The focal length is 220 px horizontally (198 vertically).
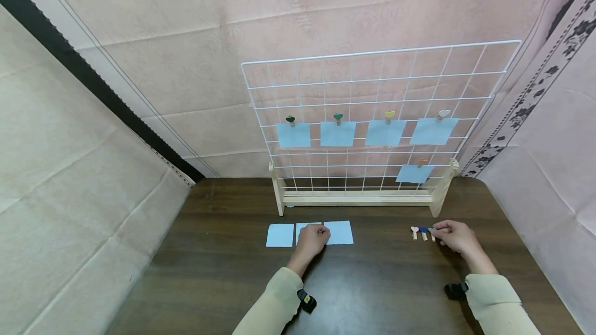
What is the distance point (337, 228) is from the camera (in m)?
0.65

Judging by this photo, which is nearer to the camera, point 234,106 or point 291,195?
point 234,106

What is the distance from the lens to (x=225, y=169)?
808 mm

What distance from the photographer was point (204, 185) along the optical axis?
848 millimetres

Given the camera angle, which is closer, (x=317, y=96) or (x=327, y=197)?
(x=317, y=96)

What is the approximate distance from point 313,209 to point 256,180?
27.7cm

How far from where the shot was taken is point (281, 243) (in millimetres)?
630

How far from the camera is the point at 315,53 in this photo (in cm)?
44.0

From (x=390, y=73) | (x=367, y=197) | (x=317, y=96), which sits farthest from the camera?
(x=367, y=197)

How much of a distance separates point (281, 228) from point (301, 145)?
0.30 m

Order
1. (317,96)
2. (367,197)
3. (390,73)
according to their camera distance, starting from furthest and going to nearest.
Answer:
(367,197)
(317,96)
(390,73)

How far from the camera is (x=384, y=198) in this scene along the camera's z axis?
0.67m

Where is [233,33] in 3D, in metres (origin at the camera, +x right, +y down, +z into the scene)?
(-0.126, -0.285, 0.421)

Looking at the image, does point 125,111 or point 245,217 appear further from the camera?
point 245,217

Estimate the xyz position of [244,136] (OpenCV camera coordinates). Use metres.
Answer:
(-0.163, -0.100, 0.646)

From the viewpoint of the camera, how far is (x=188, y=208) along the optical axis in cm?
76.2

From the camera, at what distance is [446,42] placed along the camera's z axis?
0.42m

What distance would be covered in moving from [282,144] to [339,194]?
0.27m

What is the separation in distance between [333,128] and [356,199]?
0.977 ft

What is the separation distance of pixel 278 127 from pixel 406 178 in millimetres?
367

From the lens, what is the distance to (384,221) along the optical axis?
64.4cm

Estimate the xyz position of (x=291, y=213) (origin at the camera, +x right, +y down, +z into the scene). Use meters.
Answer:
(-0.026, 0.161, 0.705)

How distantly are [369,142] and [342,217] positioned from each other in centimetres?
28.6
